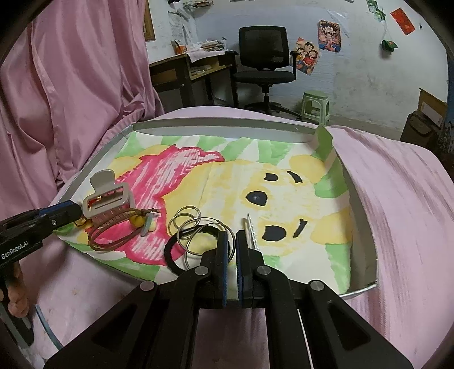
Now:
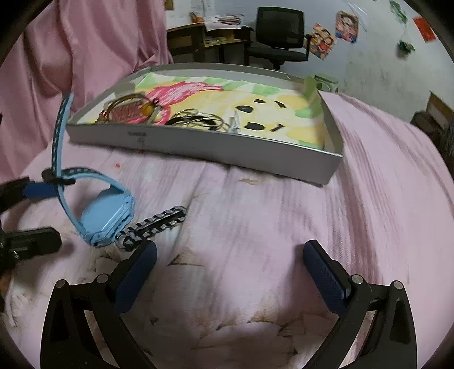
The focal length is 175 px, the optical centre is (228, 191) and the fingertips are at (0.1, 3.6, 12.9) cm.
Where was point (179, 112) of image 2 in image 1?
[177, 215]
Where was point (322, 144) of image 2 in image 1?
[350, 242]
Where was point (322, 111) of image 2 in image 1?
[346, 188]
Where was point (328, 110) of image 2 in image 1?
[352, 183]
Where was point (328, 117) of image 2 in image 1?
[355, 199]
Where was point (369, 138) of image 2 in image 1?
[391, 203]
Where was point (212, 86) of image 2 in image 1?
[209, 153]
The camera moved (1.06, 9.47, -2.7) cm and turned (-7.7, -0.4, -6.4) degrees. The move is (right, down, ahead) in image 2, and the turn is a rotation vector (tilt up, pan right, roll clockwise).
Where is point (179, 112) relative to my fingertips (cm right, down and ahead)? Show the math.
Same point in image 1: (177, 215)
Lens distortion: too large to triangulate
Estimated depth ≈ 20.2 cm
Right of the camera ≈ -6.2 cm
Down from the camera ≈ -10.1 cm
From the fingertips = (right, down, depth) − fingertips = (-6.2, -10.1, 20.2) − (0.1, 3.6, 12.9) = (-6.3, -13.7, 7.3) cm
Between the fingers? no
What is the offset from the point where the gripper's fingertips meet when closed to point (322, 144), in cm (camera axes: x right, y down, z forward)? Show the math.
Same point in image 1: (350, 242)
Lens distortion: too large to triangulate
Estimated depth ≈ 16.3 cm
Right of the camera ≈ 10.1 cm
Down from the camera ≈ -5.1 cm
From the fingertips = (right, down, depth) − fingertips = (10.1, -5.1, 16.3) − (0.1, 3.6, 12.9) = (10.0, -8.7, 3.4) cm
Between the fingers? no
